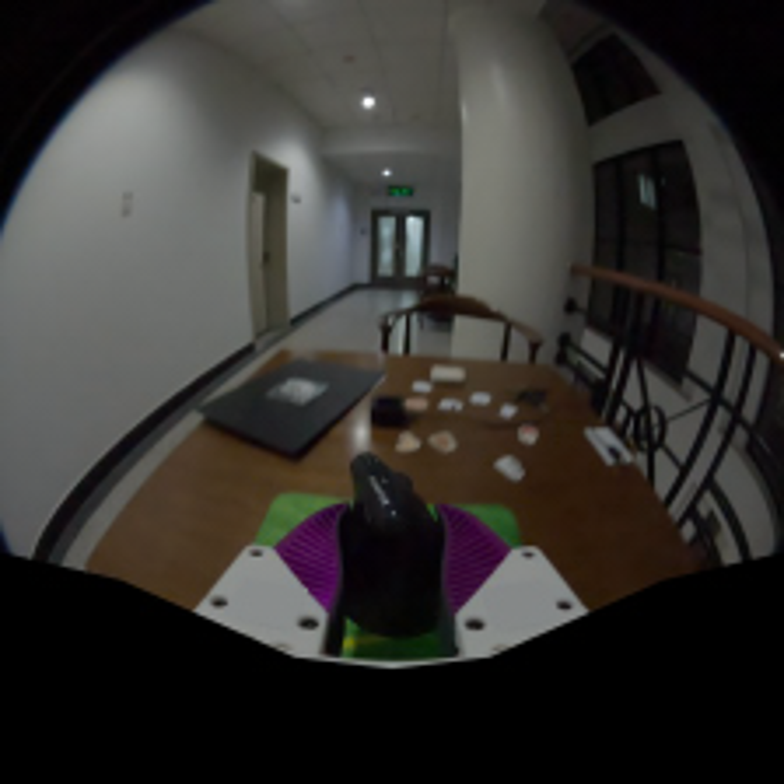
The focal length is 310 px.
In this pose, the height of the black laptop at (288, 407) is 1.5 cm.
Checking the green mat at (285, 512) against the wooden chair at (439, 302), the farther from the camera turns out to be the wooden chair.
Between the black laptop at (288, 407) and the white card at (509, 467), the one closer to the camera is the white card.
